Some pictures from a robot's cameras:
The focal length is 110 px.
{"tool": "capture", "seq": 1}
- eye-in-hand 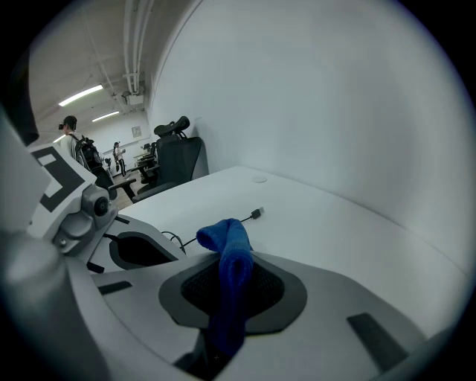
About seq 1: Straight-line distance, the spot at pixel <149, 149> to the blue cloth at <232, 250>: 463.8 centimetres.
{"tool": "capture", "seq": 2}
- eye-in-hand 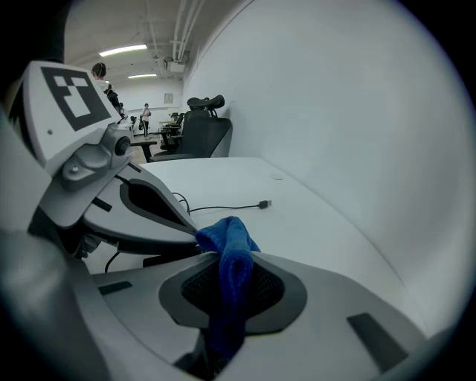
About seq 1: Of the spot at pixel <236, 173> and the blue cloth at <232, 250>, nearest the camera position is the blue cloth at <232, 250>.
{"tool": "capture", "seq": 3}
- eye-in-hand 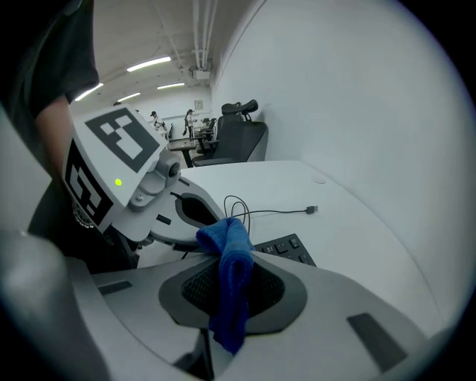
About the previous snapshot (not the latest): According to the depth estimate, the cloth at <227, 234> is 11.0 centimetres from the camera.
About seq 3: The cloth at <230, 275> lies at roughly 7.2 centimetres from the camera.
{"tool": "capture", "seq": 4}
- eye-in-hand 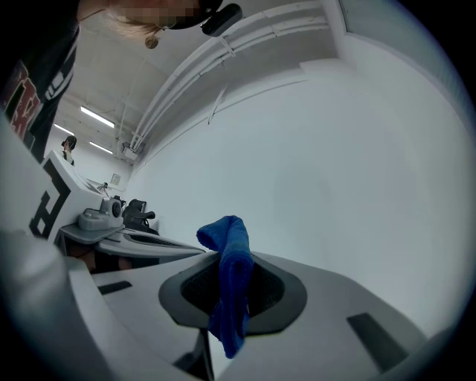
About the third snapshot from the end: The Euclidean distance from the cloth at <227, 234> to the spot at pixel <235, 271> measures 3.9 centimetres.
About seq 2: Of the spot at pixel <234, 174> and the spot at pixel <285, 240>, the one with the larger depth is the spot at pixel <234, 174>.
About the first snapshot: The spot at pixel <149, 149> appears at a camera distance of 315.7 centimetres.
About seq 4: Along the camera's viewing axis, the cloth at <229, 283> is 7.6 centimetres out.
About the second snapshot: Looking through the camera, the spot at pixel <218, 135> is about 75.7 centimetres away.
